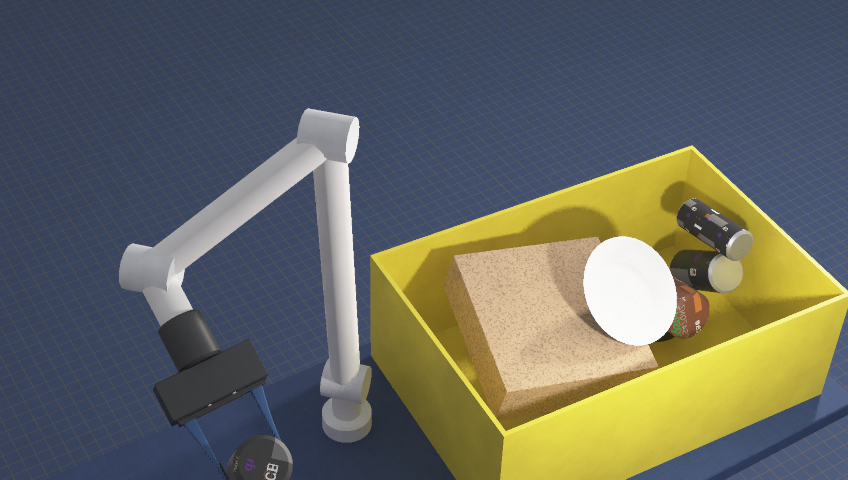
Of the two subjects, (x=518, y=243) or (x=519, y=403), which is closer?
(x=519, y=403)

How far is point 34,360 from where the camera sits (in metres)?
3.291

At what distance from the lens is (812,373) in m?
2.217

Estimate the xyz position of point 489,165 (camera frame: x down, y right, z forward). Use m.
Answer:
(-0.201, 0.177, 3.854)

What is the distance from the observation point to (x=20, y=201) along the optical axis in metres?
3.705

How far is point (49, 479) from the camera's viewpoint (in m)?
2.115

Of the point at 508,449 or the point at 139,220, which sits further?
the point at 139,220

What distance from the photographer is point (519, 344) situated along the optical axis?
209.1cm

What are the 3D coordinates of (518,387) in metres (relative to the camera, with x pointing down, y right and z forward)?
(0.211, 0.135, 2.042)

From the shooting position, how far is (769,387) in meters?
2.178

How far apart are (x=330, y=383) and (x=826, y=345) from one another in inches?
29.84

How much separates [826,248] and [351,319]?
1.980 metres

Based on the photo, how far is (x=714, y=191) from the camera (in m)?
2.355

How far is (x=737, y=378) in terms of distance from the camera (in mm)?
2115

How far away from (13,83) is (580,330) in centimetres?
248.0

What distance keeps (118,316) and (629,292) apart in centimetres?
162.2

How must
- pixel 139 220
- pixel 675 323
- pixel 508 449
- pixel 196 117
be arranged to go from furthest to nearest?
pixel 196 117
pixel 139 220
pixel 675 323
pixel 508 449
